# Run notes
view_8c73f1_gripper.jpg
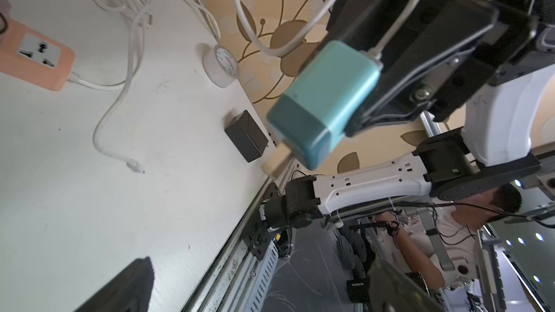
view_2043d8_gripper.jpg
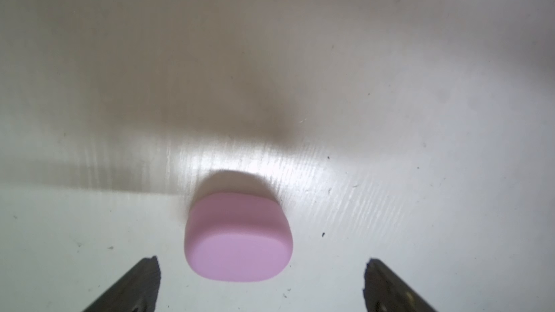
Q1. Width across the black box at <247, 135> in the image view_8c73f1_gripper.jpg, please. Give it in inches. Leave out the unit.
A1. 3.0

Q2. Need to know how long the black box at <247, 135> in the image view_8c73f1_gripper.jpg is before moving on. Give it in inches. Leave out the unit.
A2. 4.3

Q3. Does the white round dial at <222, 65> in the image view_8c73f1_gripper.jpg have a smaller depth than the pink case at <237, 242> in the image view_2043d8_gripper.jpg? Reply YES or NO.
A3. NO

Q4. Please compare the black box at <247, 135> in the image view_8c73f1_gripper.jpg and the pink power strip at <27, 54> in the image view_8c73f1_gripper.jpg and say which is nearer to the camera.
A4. pink power strip

